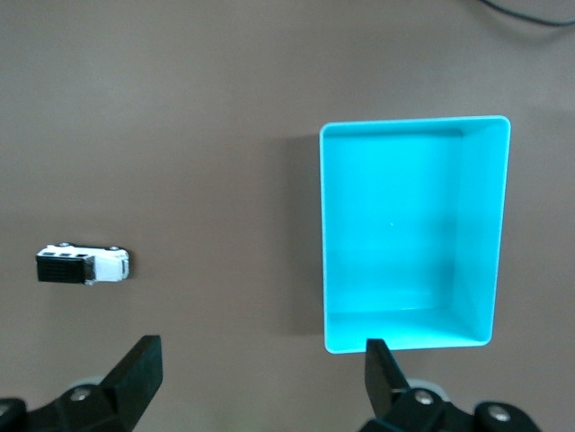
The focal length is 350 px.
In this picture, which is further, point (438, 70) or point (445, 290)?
point (445, 290)

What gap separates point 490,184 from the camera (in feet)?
1.572

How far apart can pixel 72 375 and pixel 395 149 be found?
681 mm

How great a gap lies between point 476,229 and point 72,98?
63.8 cm

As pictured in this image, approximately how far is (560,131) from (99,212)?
0.740 m

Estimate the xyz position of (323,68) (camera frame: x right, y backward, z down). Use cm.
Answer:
(5.1, -51.4, -22.0)

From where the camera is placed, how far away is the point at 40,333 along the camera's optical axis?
0.599 m

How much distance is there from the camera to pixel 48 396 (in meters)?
0.624

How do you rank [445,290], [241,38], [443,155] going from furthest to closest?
1. [445,290]
2. [443,155]
3. [241,38]

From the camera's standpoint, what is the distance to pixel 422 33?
1.660 ft

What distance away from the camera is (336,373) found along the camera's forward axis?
2.043 ft

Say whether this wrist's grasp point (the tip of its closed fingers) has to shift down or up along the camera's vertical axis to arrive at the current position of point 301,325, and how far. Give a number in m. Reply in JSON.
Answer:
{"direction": "down", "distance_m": 0.127}

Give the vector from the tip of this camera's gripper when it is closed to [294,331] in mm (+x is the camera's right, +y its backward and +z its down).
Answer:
(19, -440, 139)

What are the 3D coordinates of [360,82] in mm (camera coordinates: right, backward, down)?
(106, -519, -202)

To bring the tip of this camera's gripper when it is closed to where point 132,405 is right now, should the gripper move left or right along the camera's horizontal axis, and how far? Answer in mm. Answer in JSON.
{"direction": "left", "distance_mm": 45}

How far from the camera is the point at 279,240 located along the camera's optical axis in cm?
56.9

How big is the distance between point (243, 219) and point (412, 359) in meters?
0.392

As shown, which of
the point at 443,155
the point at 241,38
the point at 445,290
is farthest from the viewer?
the point at 445,290

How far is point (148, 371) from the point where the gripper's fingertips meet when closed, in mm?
53

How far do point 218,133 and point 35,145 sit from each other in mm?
285

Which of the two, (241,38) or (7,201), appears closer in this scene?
(241,38)

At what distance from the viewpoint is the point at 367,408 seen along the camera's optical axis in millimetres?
638

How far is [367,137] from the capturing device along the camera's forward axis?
0.536m

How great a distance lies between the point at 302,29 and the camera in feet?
1.649

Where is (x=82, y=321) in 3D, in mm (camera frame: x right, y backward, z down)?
(-359, -596, 180)

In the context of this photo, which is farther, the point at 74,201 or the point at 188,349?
the point at 188,349

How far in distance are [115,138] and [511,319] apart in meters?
0.726
